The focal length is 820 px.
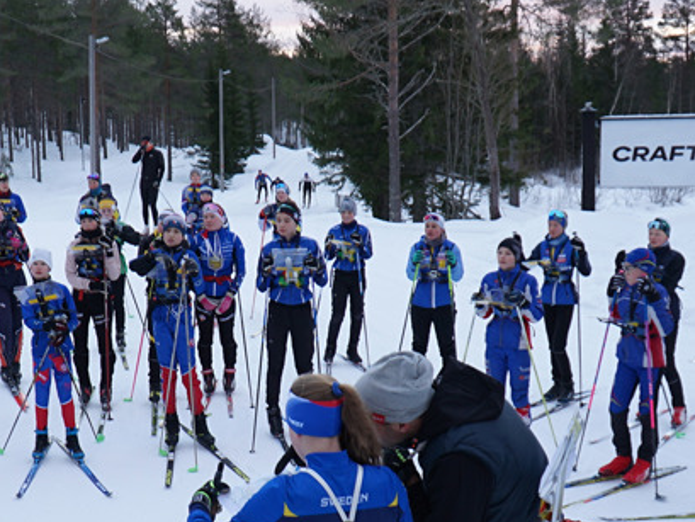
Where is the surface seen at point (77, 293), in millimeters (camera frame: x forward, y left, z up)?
(8411, 2871, -342)

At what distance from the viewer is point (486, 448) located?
266 centimetres

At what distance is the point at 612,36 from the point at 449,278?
42.0 metres

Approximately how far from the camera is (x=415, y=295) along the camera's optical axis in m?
9.10

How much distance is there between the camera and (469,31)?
78.2ft

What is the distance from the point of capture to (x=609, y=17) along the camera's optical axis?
103 feet

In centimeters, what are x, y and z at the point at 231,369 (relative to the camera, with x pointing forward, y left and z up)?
(895, 129, -120)

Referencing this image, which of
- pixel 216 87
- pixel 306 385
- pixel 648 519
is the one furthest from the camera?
pixel 216 87

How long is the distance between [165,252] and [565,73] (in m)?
42.7

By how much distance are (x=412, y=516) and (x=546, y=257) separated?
265 inches

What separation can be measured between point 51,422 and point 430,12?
18.6m

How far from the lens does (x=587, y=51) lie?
5356cm

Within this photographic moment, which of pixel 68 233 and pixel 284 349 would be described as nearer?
pixel 284 349

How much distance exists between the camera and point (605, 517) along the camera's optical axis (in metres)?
6.44

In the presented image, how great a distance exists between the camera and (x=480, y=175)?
32.2m

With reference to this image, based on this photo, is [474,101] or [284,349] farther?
[474,101]

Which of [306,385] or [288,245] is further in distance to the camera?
[288,245]

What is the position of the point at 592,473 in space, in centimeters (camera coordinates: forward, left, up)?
(747, -210, -186)

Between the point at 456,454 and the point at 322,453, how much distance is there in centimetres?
42

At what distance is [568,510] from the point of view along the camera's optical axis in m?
6.59

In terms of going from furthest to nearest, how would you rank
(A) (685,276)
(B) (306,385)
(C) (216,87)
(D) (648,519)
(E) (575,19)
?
(C) (216,87)
(E) (575,19)
(A) (685,276)
(D) (648,519)
(B) (306,385)

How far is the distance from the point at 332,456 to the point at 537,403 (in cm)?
703

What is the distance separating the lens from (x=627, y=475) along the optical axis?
23.5 feet
